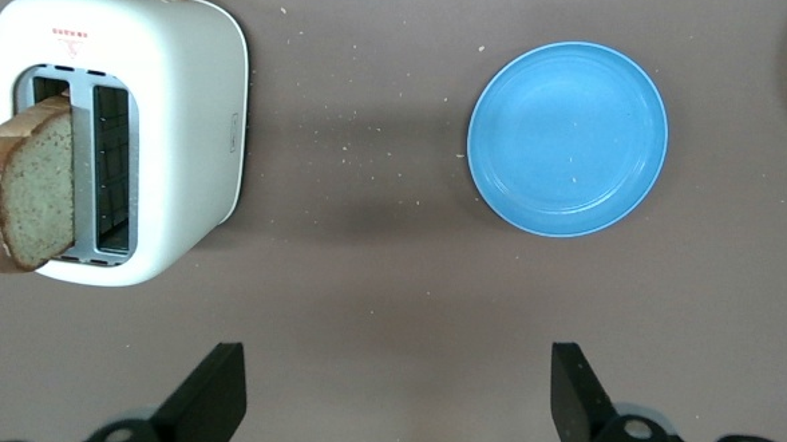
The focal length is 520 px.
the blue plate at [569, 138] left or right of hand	Right.
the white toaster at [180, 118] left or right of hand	Left.
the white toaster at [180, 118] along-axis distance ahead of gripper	22.6 centimeters.
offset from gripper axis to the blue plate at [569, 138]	Right by 14.9 centimeters, then up by 4.9 centimeters.
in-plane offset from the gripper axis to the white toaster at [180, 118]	Left by 17.8 centimeters, then up by 7.1 centimeters.
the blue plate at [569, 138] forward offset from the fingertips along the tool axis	37.1 centimeters.
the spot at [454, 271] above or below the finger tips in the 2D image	Above.
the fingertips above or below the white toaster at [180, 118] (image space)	Below.
